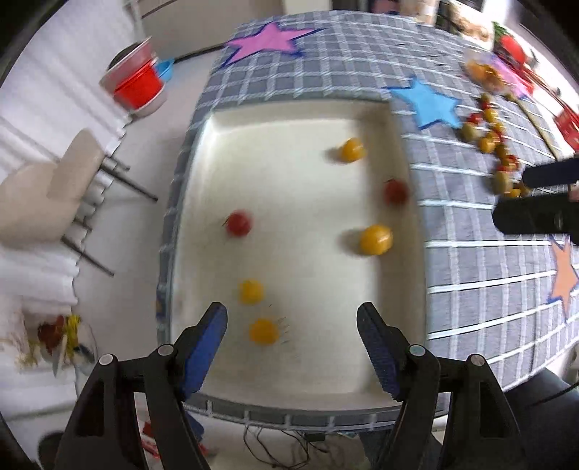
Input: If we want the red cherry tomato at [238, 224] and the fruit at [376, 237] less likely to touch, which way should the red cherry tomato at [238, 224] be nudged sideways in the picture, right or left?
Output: Left.
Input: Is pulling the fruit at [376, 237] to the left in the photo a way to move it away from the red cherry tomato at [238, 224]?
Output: No.
